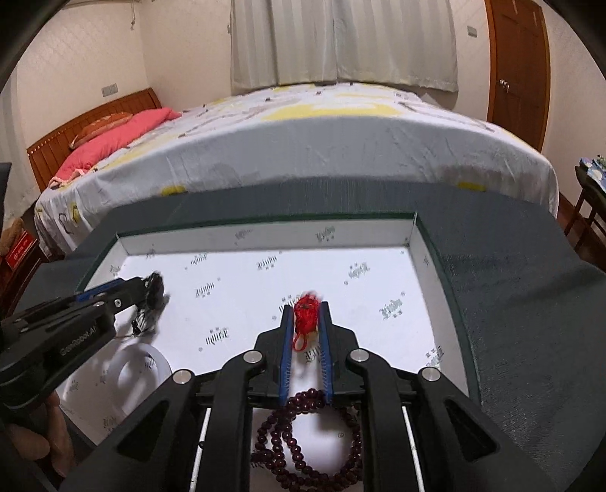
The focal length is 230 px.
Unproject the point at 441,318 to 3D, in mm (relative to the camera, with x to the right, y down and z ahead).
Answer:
(86, 40, 125)

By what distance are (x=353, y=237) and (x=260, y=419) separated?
0.154m

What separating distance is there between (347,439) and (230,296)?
13.4cm

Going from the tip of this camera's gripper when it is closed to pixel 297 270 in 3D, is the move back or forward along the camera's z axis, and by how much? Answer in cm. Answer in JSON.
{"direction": "forward", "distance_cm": 5.9}

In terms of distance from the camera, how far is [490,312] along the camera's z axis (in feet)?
0.441

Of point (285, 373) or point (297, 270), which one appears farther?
point (297, 270)

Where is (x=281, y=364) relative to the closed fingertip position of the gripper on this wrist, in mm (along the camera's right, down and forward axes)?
(-10, 2, -54)

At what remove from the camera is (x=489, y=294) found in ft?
0.478

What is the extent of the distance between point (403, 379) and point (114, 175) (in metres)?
0.695

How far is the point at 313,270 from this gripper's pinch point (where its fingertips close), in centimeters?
6.2

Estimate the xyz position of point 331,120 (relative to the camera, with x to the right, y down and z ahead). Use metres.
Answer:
(0.040, -0.209, 0.317)

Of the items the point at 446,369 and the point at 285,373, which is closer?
the point at 285,373

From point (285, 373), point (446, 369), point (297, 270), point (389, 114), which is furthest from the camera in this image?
point (389, 114)

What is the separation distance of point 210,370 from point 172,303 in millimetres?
76

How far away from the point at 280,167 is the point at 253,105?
1.658ft

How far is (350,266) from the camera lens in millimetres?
185

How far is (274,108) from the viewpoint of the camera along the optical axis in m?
0.502

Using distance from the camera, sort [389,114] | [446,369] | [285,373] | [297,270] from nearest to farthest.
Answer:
[285,373], [446,369], [297,270], [389,114]

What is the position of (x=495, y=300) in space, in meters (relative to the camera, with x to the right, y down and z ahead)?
(0.155, 0.037, 0.140)

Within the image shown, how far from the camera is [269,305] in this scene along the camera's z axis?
6.55 inches

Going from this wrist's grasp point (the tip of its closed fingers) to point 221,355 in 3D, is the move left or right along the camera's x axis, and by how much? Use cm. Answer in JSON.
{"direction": "left", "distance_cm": 5.8}

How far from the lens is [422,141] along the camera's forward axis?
302 millimetres

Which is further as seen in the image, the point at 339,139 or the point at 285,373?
the point at 339,139

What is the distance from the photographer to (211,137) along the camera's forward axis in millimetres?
363

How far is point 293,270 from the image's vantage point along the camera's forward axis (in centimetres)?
18.8

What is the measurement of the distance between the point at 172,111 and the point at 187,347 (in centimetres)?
163.6

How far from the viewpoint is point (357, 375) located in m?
0.070
